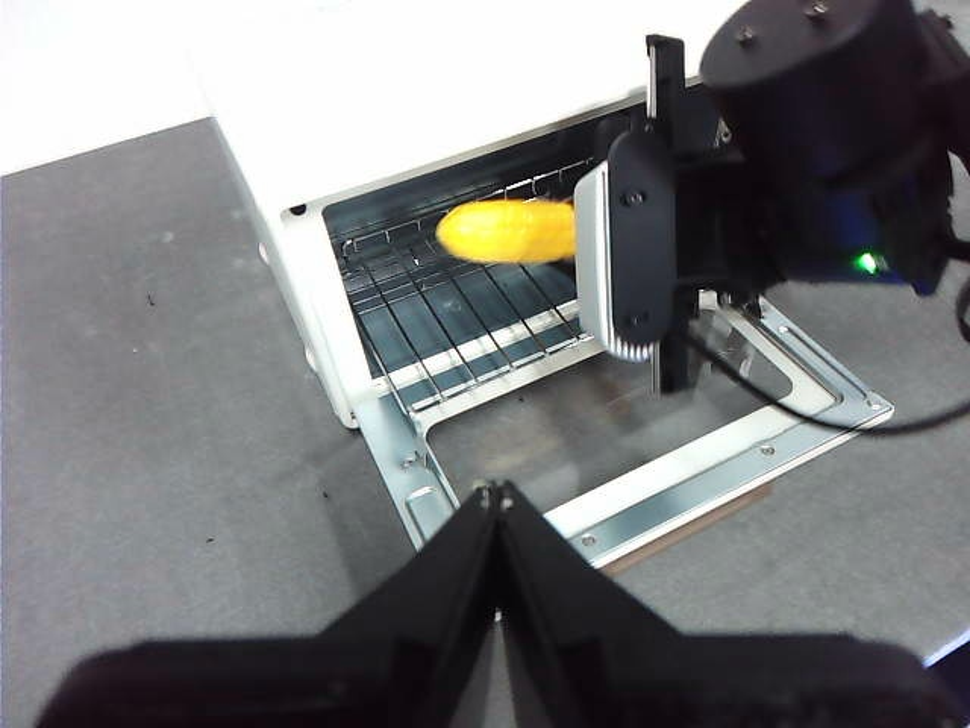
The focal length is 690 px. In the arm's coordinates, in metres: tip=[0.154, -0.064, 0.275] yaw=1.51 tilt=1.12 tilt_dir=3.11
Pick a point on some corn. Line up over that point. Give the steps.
Corn: pixel (510, 231)
Going straight down, the gripper lands: below the picture
Gap right in the picture ≈ 0.000 m
Gap up in the picture ≈ 0.210 m
Picture right, in the arm's axes = (cos(yaw), sin(yaw)) = (cos(1.51), sin(1.51)) = (0.061, 0.998)
Picture up, in the arm's axes = (-sin(yaw), cos(yaw)) = (-0.998, 0.061)
Move = gap right × picture right + gap up × picture up = 0.000 × (0.061, 0.998) + 0.210 × (-0.998, 0.061) = (-0.210, 0.013) m
New position = tip + move = (0.154, -0.064) + (-0.210, 0.013) = (-0.056, -0.051) m
Length of the move = √((-0.210)² + 0.013²) = 0.210 m
Lined up already (within 0.02 m)? 0.210 ≥ 0.02, so no
